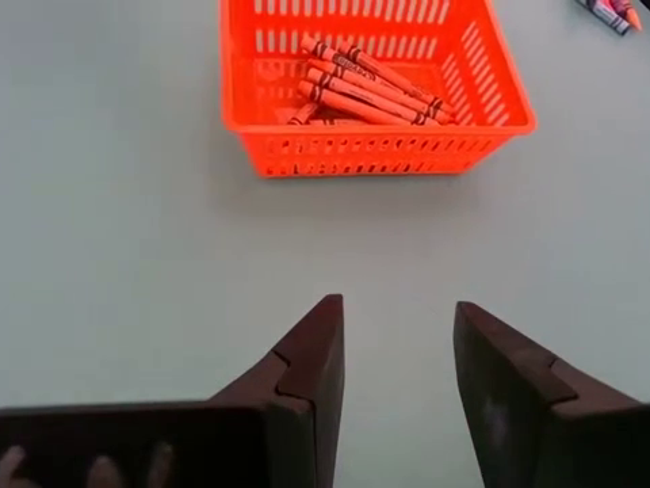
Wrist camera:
**What planar nudge makes the fingers point straight at the orange basket at <432, 38>? Report lengths in inches.**
Right: 1.4 in; up: 3.2 in.

**How much lateral travel brings the tool tip in line with the orange crayon at <327, 67>? Report lengths in inches.**
Left: 1.2 in.

**For pointing straight at the orange-red crayon at <321, 95>, is the needed shift up or down in the camera frame?**
Up.

**Relative to my gripper, is the orange-red crayon at <321, 95> on the left or the right?**
Left.

**In the wrist camera's image, what's the vertical gap between the orange crayon at <327, 67> and the gripper's pointing direction? Report lengths in inches.**
Up: 2.5 in.

**Looking down the gripper's axis, how far ahead of the tips is the orange crayon at <327, 67>? Report lengths in inches.**
Around 7.2 in.

